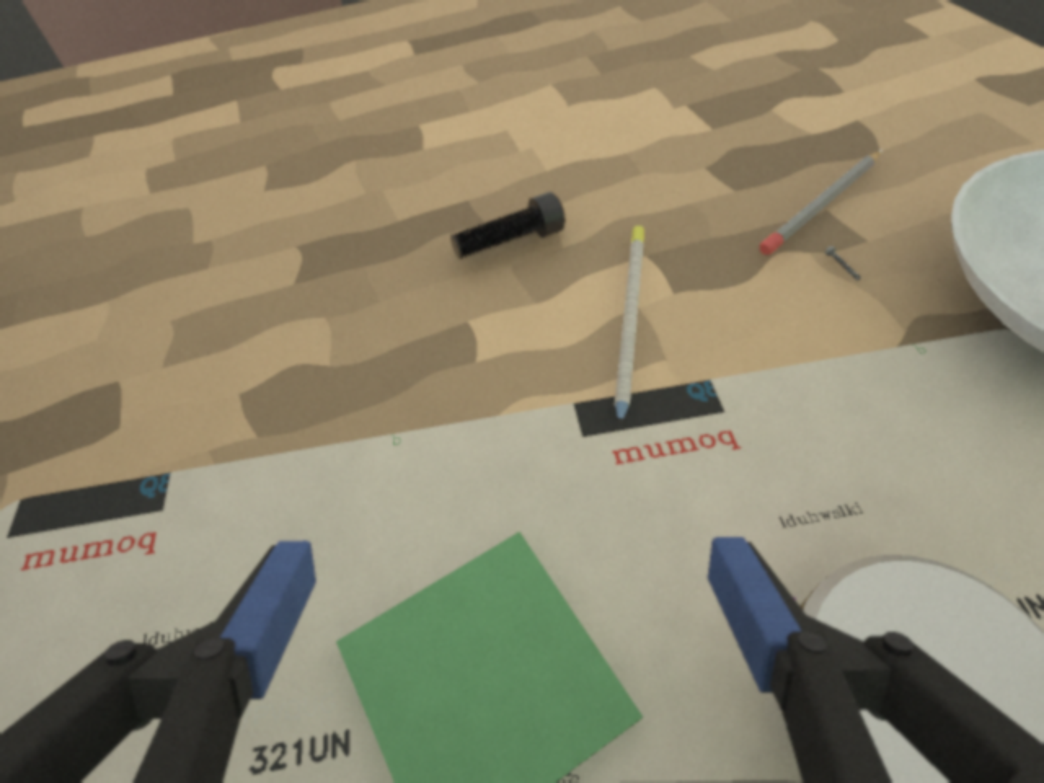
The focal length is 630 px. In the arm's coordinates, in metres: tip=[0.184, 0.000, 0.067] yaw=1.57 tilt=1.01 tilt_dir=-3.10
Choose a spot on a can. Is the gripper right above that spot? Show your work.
Can: pixel (945, 630)
Spot straight below the gripper: (534, 678)
Gap right in the image ≈ 0.135 m
Gap up in the image ≈ 0.004 m
Image right, in the arm's axes = (cos(yaw), sin(yaw)) = (cos(1.57), sin(1.57)) = (0.001, 1.000)
Image up, in the arm's axes = (-sin(yaw), cos(yaw)) = (-1.000, 0.001)
Move = gap right × image right + gap up × image up = 0.135 × (0.001, 1.000) + 0.004 × (-1.000, 0.001) = (-0.004, 0.135) m
Target = tip + move = (0.184, 0.000) + (-0.004, 0.135) = (0.180, 0.135) m
Length of the move = √((-0.004)² + 0.135²) = 0.135 m
Lined up (within 0.02 m)? 0.135 ≥ 0.02, so no
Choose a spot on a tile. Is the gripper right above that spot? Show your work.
Tile: pixel (486, 677)
Spot straight below the gripper: (534, 678)
Gap right in the image ≈ -0.018 m
Gap up in the image ≈ 0.001 m
Image right, in the arm's axes = (cos(yaw), sin(yaw)) = (cos(1.57), sin(1.57)) = (0.001, 1.000)
Image up, in the arm's axes = (-sin(yaw), cos(yaw)) = (-1.000, 0.001)
Move = gap right × image right + gap up × image up = -0.018 × (0.001, 1.000) + 0.001 × (-1.000, 0.001) = (-0.001, -0.018) m
Target = tip + move = (0.184, 0.000) + (-0.001, -0.018) = (0.183, -0.018) m
Length of the move = √((-0.001)² + (-0.018)²) = 0.018 m
Lined up (within 0.02 m)? 0.018 < 0.02, so yes
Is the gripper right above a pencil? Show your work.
Pencil: pixel (818, 204)
Spot straight below the gripper: (534, 678)
Gap right in the image ≈ 0.179 m
Gap up in the image ≈ 0.261 m
Image right, in the arm's axes = (cos(yaw), sin(yaw)) = (cos(1.57), sin(1.57)) = (0.001, 1.000)
Image up, in the arm's axes = (-sin(yaw), cos(yaw)) = (-1.000, 0.001)
Move = gap right × image right + gap up × image up = 0.179 × (0.001, 1.000) + 0.261 × (-1.000, 0.001) = (-0.261, 0.179) m
Target = tip + move = (0.184, 0.000) + (-0.261, 0.179) = (-0.077, 0.179) m
Length of the move = √((-0.261)² + 0.179²) = 0.316 m
Lined up (within 0.02 m)? 0.316 ≥ 0.02, so no
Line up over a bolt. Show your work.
Bolt: pixel (513, 227)
Spot straight below the gripper: (534, 678)
Gap right in the image ≈ -0.005 m
Gap up in the image ≈ 0.247 m
Image right, in the arm's axes = (cos(yaw), sin(yaw)) = (cos(1.57), sin(1.57)) = (0.001, 1.000)
Image up, in the arm's axes = (-sin(yaw), cos(yaw)) = (-1.000, 0.001)
Move = gap right × image right + gap up × image up = -0.005 × (0.001, 1.000) + 0.247 × (-1.000, 0.001) = (-0.247, -0.005) m
Target = tip + move = (0.184, 0.000) + (-0.247, -0.005) = (-0.063, -0.005) m
Length of the move = √((-0.247)² + (-0.005)²) = 0.247 m
Already lined up (within 0.02 m)? 0.247 ≥ 0.02, so no
